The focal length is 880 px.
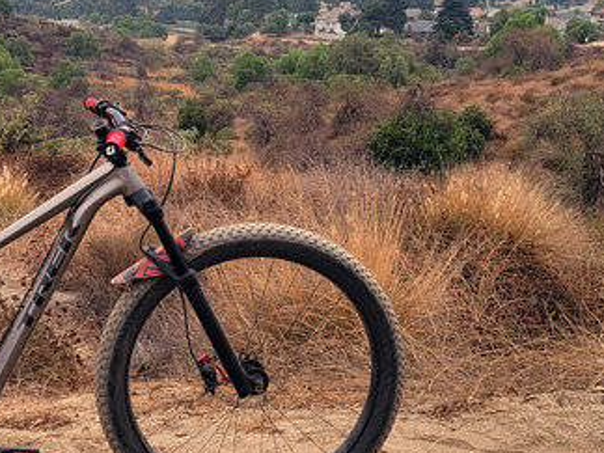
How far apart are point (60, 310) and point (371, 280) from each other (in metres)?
4.33

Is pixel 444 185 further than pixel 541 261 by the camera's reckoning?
Yes

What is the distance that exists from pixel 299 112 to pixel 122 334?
24083 mm

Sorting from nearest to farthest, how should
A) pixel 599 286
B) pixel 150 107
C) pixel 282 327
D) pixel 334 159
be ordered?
pixel 282 327 → pixel 599 286 → pixel 334 159 → pixel 150 107

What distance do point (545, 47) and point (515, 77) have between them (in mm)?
16161

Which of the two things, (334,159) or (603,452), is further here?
(334,159)

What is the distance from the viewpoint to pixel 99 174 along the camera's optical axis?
3053 millimetres

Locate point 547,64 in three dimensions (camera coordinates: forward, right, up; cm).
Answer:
(4998, 1315, 884)

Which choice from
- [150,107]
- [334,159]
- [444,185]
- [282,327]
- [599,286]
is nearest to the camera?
[282,327]

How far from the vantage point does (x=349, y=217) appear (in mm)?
6875

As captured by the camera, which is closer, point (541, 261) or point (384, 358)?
point (384, 358)

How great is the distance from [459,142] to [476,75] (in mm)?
29064

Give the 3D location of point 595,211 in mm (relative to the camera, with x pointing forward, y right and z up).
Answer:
(15291, 4786, 247)

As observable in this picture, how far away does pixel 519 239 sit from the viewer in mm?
7496

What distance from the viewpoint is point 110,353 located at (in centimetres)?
312

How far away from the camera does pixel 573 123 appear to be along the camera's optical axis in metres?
18.9

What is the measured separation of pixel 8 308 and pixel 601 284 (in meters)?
4.59

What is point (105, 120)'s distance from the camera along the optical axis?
315 centimetres

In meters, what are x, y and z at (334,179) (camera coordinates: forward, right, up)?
(9.31, 0.32, 0.49)

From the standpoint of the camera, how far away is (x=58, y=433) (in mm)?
4508

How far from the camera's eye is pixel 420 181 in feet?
30.5

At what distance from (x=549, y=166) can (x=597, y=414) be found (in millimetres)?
13939

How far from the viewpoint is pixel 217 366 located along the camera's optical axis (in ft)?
11.2
